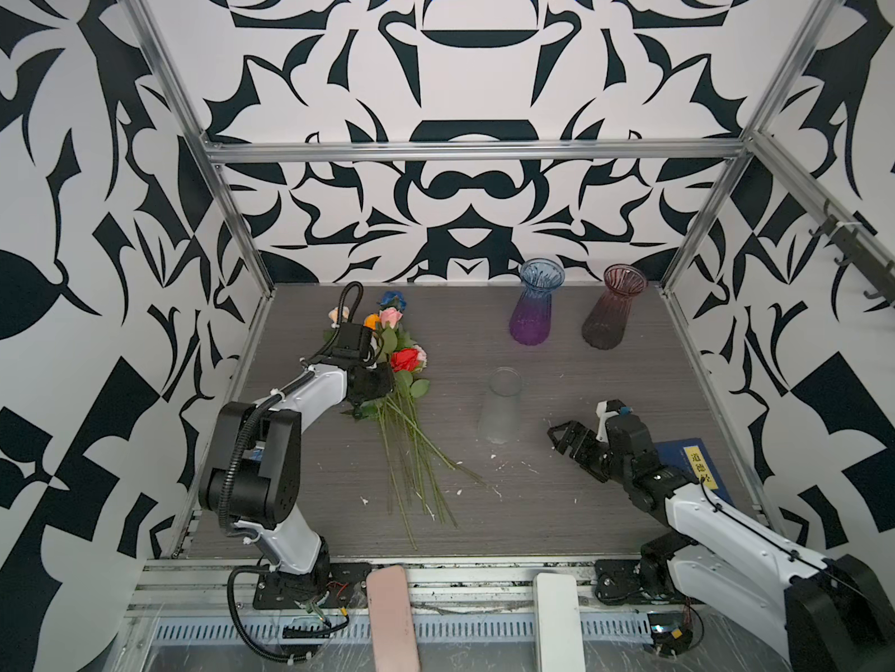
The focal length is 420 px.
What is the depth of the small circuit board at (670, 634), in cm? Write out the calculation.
Endpoints: (649, 634), (692, 634)
Physical size ≈ 6.9 cm
Size in the image = 692 - 649 = 43 px
Distance = focal length * physical size / size in the image = 420 * 6.9 / 43 = 67.4 cm
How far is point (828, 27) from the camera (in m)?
0.767
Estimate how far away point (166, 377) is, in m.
0.858
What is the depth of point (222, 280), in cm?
107.0
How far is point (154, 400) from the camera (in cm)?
82.0
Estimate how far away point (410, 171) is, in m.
1.013
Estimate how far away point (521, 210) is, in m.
1.109
